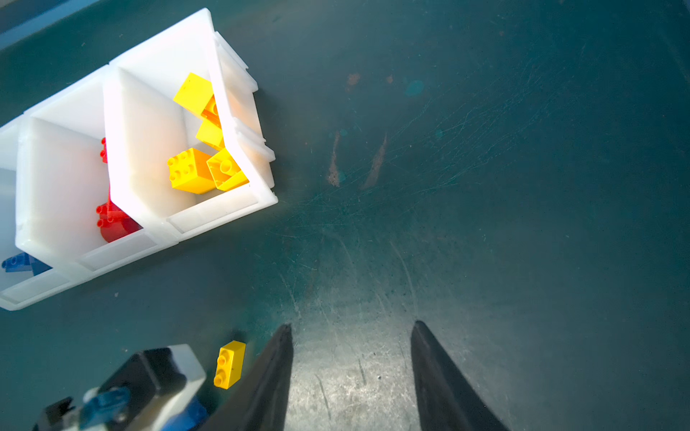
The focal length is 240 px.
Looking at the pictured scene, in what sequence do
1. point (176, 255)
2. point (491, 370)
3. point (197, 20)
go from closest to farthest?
1. point (491, 370)
2. point (197, 20)
3. point (176, 255)

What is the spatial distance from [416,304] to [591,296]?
0.451ft

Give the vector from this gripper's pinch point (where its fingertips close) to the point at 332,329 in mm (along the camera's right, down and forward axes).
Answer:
(-12, 66, 140)

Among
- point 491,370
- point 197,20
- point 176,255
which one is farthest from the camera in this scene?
point 176,255

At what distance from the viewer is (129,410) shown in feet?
0.49

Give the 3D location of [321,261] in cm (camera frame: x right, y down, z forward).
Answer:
(-2.5, 5.7, 24.8)

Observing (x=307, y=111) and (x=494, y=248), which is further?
(x=307, y=111)

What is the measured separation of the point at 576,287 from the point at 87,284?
1.737 ft

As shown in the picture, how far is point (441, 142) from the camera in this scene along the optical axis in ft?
0.79

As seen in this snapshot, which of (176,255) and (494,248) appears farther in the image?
(176,255)

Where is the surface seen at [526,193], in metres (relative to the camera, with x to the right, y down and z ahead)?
(0.163, -0.007, 0.218)

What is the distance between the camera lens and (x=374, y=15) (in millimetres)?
280

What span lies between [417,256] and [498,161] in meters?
0.11

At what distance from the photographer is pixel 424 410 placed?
0.267ft

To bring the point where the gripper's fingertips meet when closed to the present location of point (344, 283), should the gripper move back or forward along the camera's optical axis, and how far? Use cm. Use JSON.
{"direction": "forward", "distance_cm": 14.5}

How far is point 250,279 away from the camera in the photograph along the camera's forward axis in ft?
0.86

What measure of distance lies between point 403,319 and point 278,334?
0.17m

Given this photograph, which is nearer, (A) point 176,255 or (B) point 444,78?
(B) point 444,78

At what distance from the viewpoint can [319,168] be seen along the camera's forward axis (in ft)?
0.87

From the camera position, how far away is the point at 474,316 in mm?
211

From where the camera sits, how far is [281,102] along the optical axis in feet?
0.94

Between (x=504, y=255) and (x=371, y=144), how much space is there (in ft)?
0.52

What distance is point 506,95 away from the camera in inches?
9.25

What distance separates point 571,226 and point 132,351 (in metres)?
0.47

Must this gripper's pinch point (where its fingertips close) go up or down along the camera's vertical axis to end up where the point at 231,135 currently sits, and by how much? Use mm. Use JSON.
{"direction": "up", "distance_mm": 102}

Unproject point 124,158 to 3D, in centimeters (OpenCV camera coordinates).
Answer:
(-20.4, -3.7, 22.3)

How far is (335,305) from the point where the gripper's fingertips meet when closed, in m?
0.15
